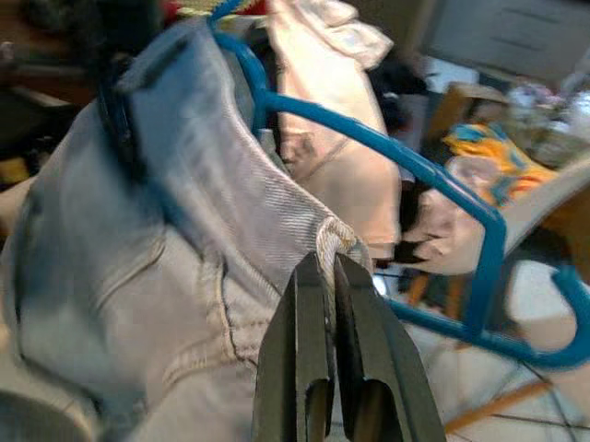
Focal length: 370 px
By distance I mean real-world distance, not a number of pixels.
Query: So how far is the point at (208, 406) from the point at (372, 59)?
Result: Approx. 650 mm.
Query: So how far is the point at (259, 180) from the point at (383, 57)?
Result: Approx. 663 mm.
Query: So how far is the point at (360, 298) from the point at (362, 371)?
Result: Approx. 18 mm.
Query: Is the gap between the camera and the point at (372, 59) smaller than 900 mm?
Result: Yes.
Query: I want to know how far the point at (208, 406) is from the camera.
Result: Approx. 116 mm.
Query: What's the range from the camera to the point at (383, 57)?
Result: Approx. 693 mm.
